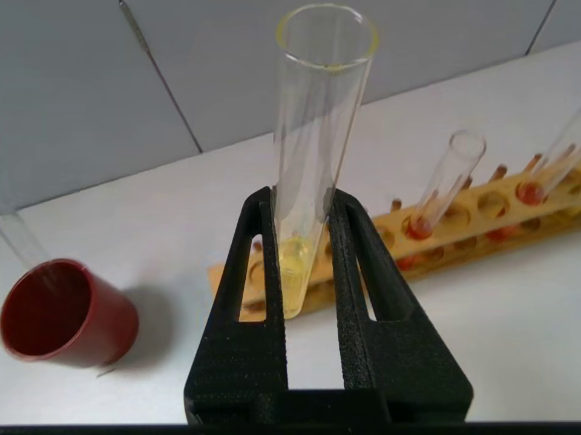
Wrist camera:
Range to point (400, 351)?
76 mm
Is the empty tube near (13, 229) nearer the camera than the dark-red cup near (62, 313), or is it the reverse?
the dark-red cup
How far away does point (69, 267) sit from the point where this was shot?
324 mm
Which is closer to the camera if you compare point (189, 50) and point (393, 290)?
point (393, 290)
